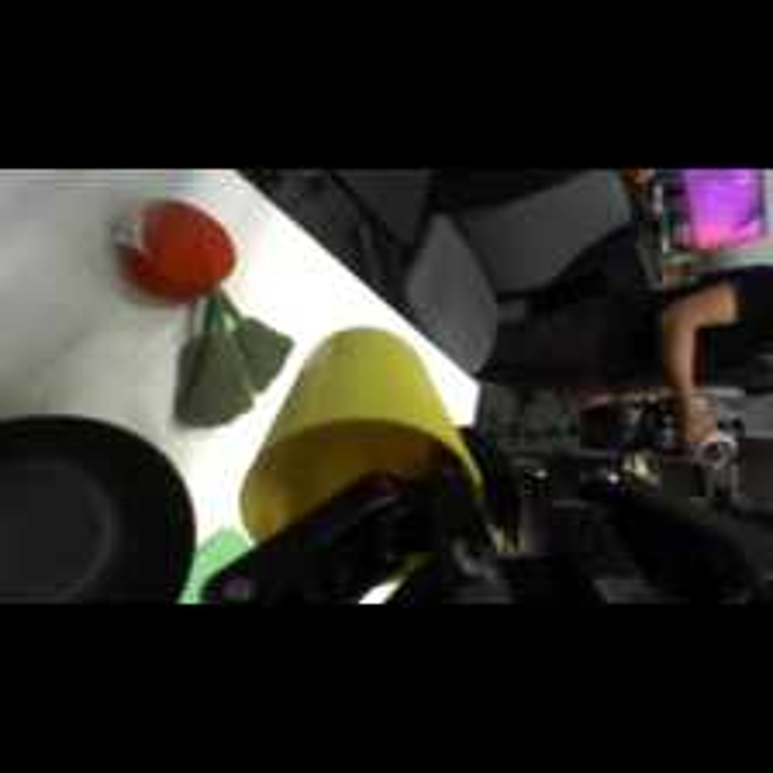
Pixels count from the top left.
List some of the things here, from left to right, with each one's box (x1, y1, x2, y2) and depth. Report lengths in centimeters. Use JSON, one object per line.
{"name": "black frying pan", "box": [0, 418, 193, 604], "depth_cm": 30.0}
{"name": "gray chair", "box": [404, 217, 500, 373], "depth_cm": 122.6}
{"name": "gray chair", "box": [452, 169, 642, 297], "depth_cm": 125.6}

